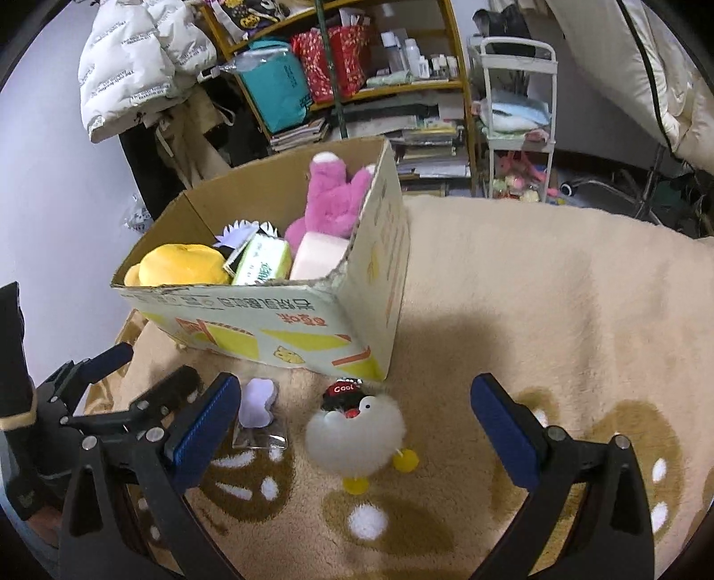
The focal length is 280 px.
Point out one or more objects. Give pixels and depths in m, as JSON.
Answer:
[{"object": "blanket", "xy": [557, 290], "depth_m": 0.186}, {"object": "white fluffy chick toy", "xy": [357, 432], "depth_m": 0.139}, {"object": "yellow plush", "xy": [178, 265], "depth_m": 0.195}]

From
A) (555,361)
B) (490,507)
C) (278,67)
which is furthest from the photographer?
(278,67)

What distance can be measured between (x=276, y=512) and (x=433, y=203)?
0.336 m

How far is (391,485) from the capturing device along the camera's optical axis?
14.7 cm

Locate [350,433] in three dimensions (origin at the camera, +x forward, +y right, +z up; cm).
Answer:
(14.0, -0.3, -7.6)

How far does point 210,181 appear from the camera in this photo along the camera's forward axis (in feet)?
0.796

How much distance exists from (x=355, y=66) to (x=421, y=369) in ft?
2.755

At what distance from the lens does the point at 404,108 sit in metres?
0.741

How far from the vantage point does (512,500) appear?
0.381ft

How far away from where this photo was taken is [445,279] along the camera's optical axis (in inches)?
8.91

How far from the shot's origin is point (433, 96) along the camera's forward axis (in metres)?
0.678

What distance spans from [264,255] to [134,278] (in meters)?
0.148

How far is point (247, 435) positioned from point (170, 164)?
0.985m

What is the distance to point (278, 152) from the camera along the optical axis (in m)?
0.866

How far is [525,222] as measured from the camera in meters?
0.239

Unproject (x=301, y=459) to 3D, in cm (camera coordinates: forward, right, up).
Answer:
(16.9, -3.9, -11.7)

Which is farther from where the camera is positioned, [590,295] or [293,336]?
[590,295]

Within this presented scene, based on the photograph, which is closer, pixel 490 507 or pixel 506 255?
pixel 490 507
